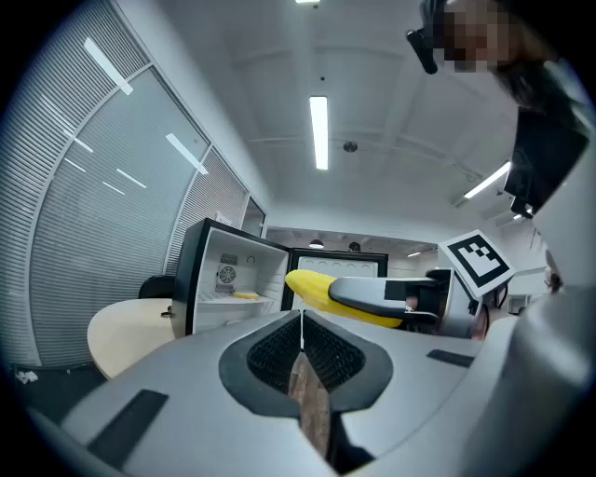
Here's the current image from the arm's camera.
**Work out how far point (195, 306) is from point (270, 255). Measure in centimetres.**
42.9 cm

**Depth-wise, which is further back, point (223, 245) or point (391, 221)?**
Point (391, 221)

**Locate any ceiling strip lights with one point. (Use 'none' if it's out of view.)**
(318, 133)

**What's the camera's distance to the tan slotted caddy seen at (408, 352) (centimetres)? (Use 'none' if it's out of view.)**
none

